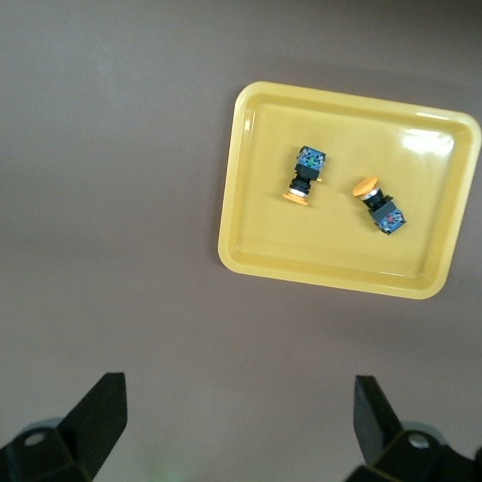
> Locate the yellow tray and estimate the distance from the camera (mm).
(247, 231), 581 mm
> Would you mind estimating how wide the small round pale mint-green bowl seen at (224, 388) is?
I can't find the small round pale mint-green bowl in this picture.
